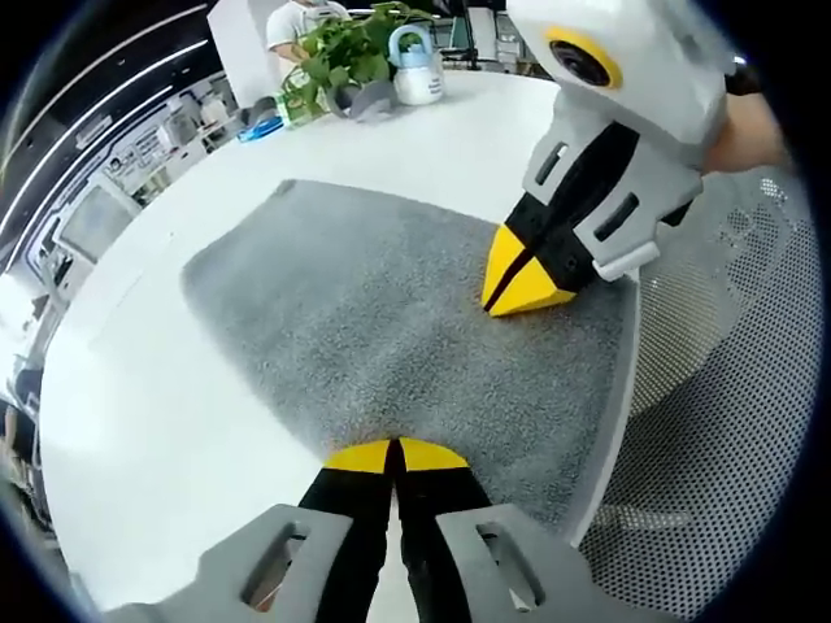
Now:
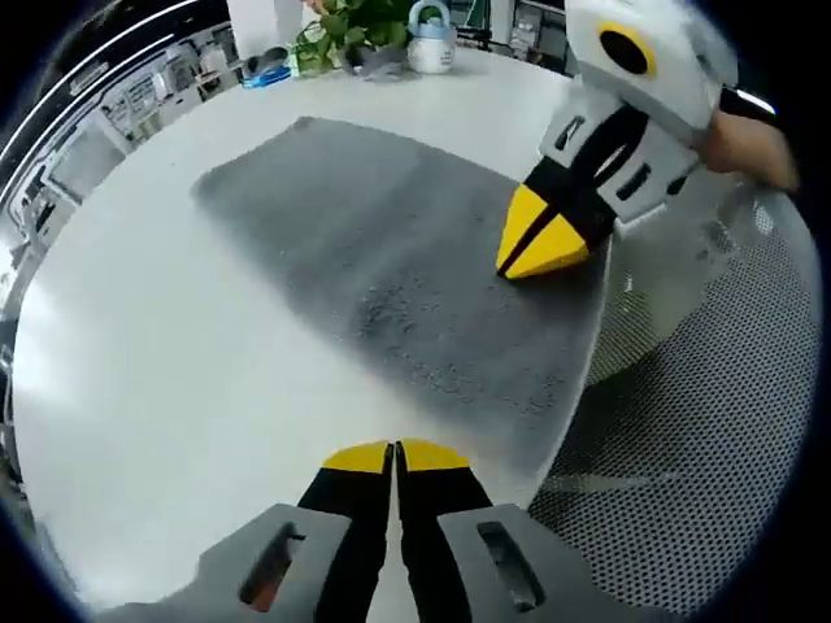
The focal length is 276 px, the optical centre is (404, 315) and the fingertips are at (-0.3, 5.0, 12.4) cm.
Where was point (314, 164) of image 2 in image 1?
[299, 239]
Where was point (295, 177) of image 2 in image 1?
[279, 258]
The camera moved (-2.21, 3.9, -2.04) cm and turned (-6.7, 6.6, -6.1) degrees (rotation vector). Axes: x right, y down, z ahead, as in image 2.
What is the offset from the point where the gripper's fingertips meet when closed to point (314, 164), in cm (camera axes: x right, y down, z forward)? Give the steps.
Match in image 1: (299, 239)
Lens distortion: too large to triangulate
Depth ≈ 22.5 cm
Right of the camera ≈ -8.6 cm
Down from the camera ≈ -14.4 cm
Offset = (right, down, depth) − fingertips = (-8.6, -14.4, 22.5) − (-0.3, 5.0, 12.4) = (-8.3, -19.4, 10.1) cm
Is that point where the fingertips would close? no
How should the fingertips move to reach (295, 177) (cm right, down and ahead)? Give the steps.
Match in image 1: (279, 258)
Lens distortion: too large to triangulate
Depth ≈ 21.4 cm
Right of the camera ≈ -9.9 cm
Down from the camera ≈ -12.6 cm
Offset = (right, down, depth) − fingertips = (-9.9, -12.6, 21.4) − (-0.3, 5.0, 12.4) = (-9.6, -17.6, 9.0) cm
Is that point where the fingertips would close? no
